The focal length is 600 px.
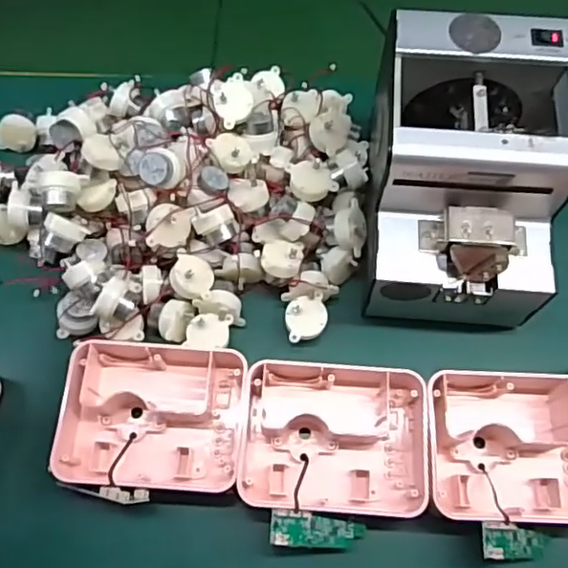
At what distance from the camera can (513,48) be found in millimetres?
400

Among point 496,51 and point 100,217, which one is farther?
point 100,217

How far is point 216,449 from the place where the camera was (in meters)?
0.442

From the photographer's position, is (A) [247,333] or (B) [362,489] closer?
(B) [362,489]

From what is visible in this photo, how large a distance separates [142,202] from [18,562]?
28.4cm

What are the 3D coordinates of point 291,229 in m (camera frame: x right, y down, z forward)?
(0.006, -0.042, 0.463)

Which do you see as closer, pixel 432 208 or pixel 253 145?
pixel 432 208

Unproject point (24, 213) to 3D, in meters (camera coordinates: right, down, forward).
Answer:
(-0.202, -0.055, 0.466)

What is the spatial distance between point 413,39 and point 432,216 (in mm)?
119

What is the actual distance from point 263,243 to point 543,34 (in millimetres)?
243

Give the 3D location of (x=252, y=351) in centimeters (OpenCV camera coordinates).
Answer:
(-2.5, 5.4, 48.3)

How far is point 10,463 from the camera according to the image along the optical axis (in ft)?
1.525

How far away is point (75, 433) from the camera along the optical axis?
44.3 cm

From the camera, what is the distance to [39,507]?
46.5cm

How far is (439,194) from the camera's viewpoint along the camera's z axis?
0.425 meters

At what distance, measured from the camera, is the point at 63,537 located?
18.26 inches

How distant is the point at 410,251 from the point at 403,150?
7.7cm

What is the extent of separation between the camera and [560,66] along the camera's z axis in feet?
1.325

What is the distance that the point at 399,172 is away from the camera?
0.385 m

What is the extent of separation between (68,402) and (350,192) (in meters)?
0.267

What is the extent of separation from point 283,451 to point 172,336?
119 millimetres
